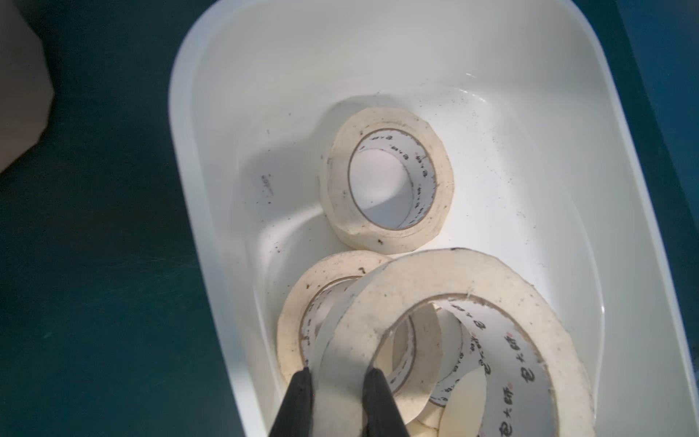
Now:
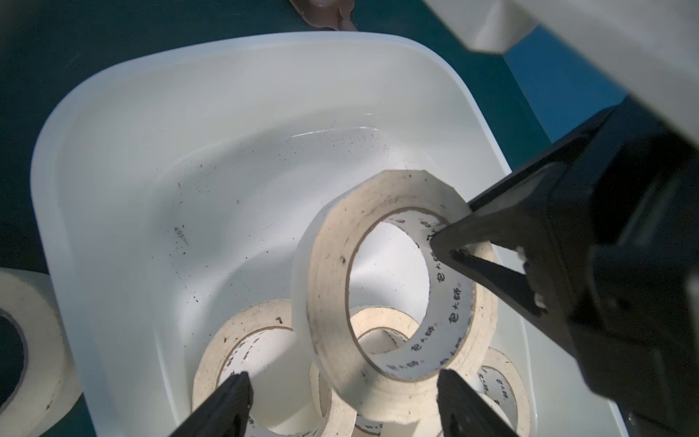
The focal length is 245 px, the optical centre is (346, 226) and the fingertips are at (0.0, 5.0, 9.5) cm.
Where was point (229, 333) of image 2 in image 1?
[311, 280]
